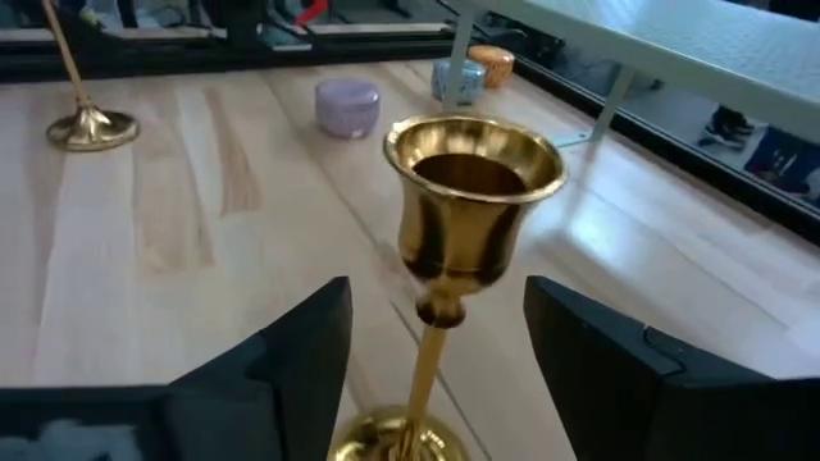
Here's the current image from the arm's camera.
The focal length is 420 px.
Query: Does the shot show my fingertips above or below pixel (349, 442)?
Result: above
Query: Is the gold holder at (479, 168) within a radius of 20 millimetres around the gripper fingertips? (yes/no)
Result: no
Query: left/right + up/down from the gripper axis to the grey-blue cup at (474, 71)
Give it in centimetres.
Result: 6.5 centimetres to the right and 5.6 centimetres up
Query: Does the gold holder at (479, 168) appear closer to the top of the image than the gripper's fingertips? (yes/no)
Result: yes
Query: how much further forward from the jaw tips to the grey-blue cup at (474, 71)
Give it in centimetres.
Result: 41.5 centimetres
